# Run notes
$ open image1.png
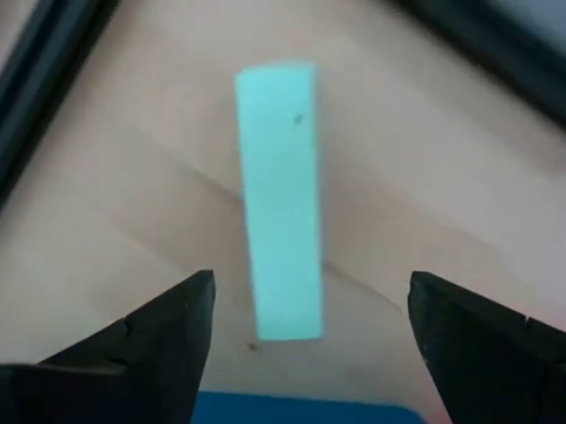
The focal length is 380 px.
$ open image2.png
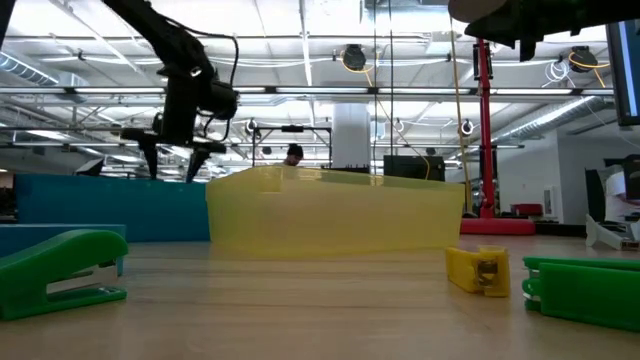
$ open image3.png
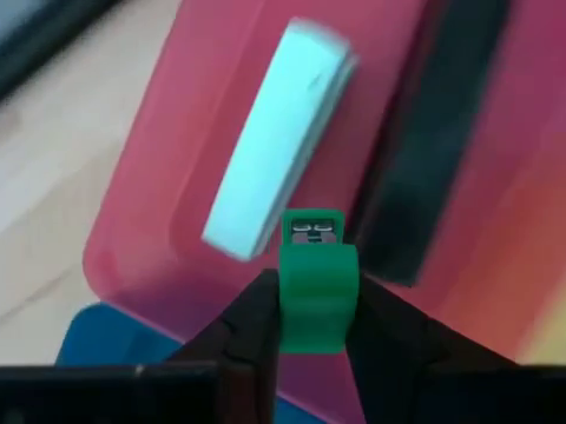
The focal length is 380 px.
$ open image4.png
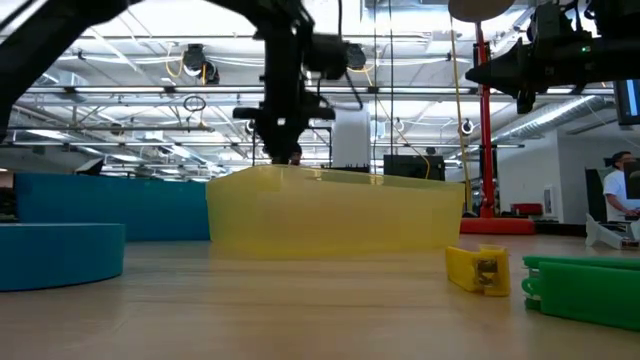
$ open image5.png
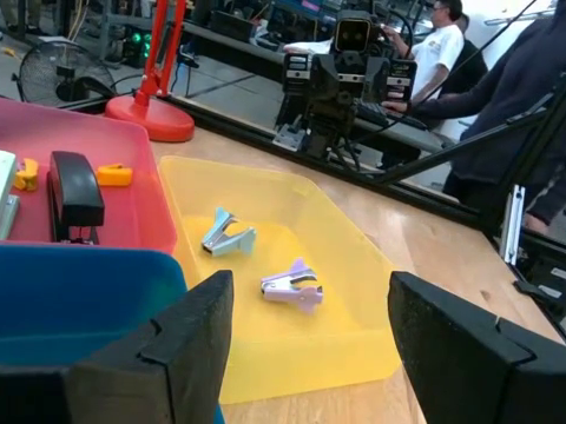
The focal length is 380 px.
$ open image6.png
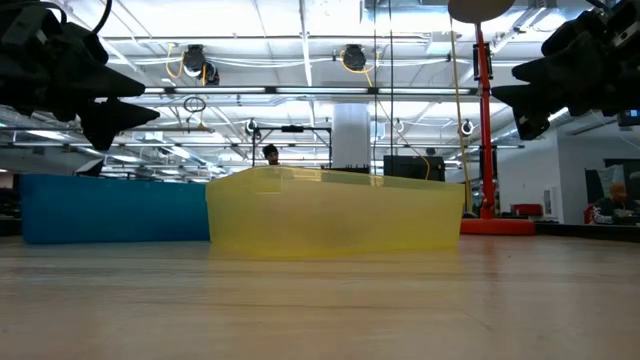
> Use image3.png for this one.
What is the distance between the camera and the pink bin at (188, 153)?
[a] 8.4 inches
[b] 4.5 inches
a
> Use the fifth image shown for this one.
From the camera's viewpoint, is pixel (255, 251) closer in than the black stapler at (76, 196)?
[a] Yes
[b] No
b
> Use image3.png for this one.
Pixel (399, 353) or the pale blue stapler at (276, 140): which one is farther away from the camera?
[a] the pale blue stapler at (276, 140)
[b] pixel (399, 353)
a
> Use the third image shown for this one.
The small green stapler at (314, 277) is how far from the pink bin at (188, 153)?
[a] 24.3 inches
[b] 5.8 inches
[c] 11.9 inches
b
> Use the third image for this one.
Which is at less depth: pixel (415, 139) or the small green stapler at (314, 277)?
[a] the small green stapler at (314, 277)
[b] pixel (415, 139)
a
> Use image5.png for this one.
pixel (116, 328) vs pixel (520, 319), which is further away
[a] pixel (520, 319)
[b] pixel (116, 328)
a
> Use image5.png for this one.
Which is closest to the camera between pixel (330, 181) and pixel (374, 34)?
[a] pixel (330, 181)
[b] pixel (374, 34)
b
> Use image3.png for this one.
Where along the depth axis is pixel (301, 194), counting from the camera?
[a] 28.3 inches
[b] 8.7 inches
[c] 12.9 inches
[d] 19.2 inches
b
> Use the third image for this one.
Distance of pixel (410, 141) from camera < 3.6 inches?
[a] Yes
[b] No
b
